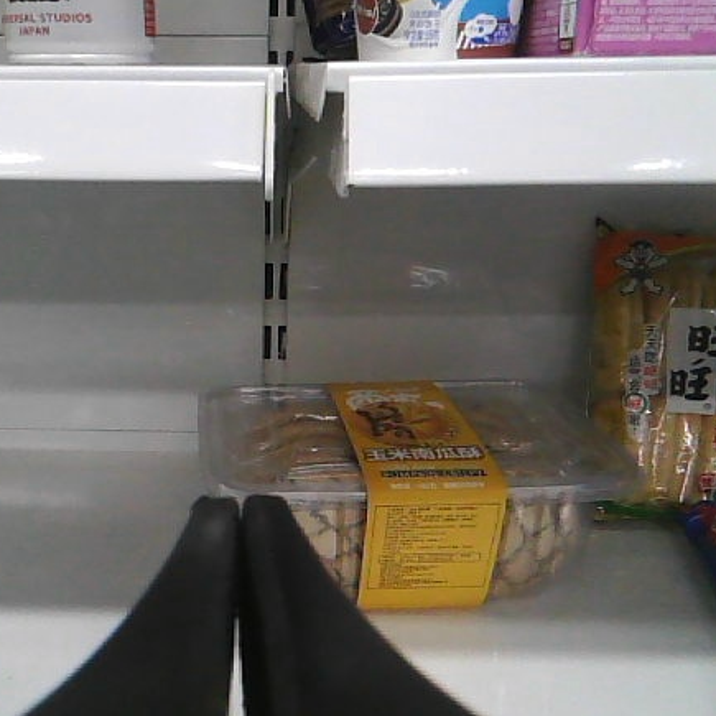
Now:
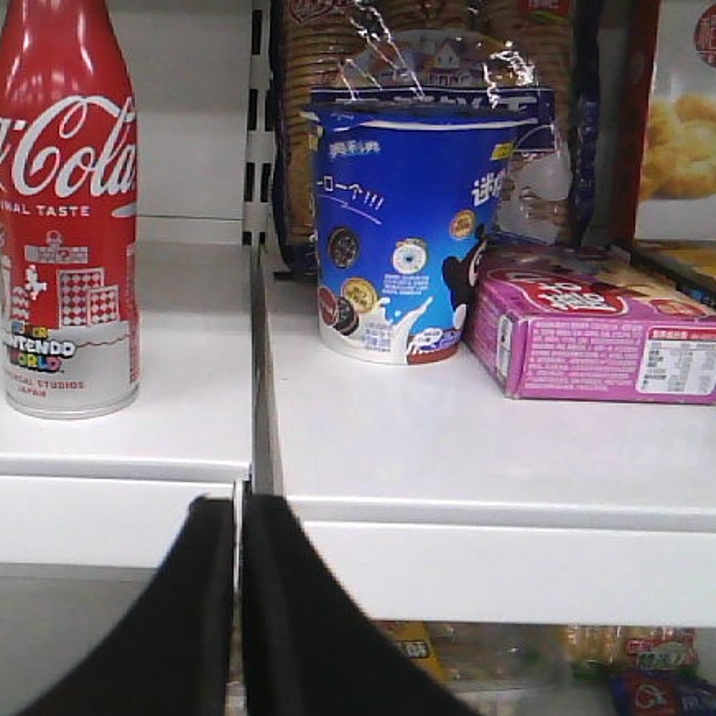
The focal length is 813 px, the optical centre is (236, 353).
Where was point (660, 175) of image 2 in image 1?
out of view
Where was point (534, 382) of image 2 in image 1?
[606, 32]
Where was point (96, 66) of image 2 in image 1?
out of view
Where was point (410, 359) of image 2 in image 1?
[461, 54]
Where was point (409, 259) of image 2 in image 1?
out of view
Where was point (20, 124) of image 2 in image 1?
out of view
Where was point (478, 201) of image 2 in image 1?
out of view
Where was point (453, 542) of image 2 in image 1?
[529, 92]
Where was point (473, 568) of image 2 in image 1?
[553, 123]
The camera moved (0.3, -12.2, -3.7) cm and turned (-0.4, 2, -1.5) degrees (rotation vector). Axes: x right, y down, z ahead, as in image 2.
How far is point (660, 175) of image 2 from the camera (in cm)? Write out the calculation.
In image 1: out of view, so can't triangulate
Depth ≈ 49.8 cm
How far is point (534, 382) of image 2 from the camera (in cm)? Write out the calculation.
In image 1: (606, 32)
Lens distortion: small
With the camera's turn undone = (606, 32) rotated by (0.4, -2, 1.5) degrees = (581, 40)
Disparity in y = 40 − 382 = -342 px
Pixels from centre = 40 − 353 = -313 px
Depth = (focal length × move down − pixels from centre × move ahead) / disparity = (813 × (-12.2) − (-313) × (-3.7)) / (-342) = (-9918.6 − 1158.1) / (-342) = -11076.7 / (-342) = 32.4 cm
